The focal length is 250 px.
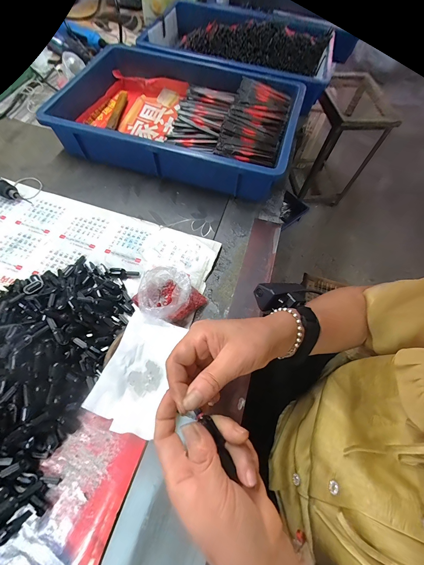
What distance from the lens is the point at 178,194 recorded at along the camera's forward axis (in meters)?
0.453

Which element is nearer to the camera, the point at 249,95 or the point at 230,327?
the point at 230,327

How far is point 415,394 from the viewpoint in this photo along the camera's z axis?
0.714ft

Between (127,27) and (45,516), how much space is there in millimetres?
1160

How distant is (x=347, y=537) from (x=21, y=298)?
44.2 cm

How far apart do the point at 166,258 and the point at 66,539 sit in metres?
0.335

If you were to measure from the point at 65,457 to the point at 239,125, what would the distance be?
526 mm

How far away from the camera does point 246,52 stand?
67.2cm

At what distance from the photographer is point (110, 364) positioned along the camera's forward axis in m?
0.299

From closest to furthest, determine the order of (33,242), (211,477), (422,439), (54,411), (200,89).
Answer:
(211,477), (422,439), (54,411), (33,242), (200,89)

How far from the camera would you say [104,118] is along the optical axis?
1.766 ft

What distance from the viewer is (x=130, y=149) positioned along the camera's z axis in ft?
1.384

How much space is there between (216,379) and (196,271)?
198 millimetres

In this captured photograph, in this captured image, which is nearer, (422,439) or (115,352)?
(422,439)

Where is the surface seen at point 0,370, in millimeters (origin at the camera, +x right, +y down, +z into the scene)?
(-237, 99, 276)

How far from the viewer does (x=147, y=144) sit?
1.300ft

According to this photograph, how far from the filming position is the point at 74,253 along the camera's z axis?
0.390 m

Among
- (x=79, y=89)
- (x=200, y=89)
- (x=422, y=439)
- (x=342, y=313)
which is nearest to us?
(x=422, y=439)

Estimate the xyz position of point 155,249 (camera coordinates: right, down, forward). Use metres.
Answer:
(-0.091, -0.053, 0.399)

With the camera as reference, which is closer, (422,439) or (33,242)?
(422,439)

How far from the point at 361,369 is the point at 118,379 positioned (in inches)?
11.41

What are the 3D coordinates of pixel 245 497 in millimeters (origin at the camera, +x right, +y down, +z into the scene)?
(25, 160, 184)

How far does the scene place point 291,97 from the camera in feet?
1.688
